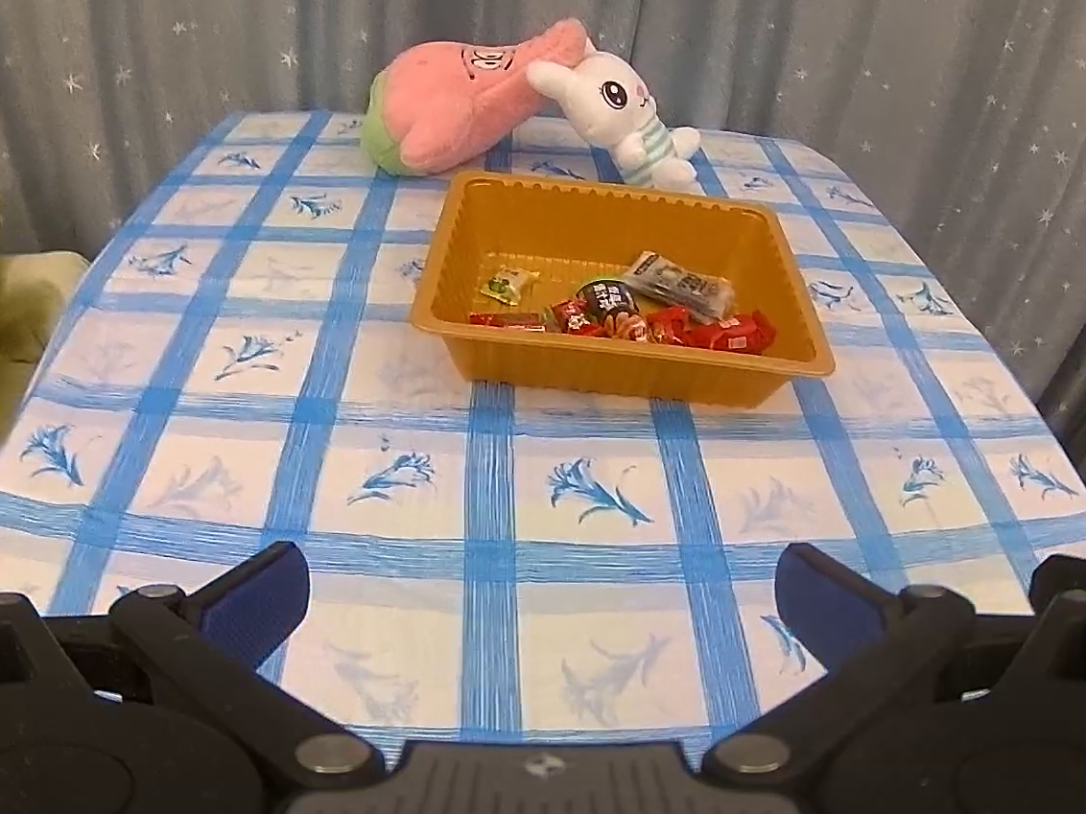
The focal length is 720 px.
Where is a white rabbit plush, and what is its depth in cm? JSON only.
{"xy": [619, 114], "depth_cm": 64.1}
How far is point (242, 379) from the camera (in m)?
0.463
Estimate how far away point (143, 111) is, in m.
0.858
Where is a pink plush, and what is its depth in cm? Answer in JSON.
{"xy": [458, 104], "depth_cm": 63.9}
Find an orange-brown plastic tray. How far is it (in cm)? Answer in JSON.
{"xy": [458, 248], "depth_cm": 51.5}
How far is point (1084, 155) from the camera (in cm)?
93.0
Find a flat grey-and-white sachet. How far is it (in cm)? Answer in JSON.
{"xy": [676, 284], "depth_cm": 54.9}
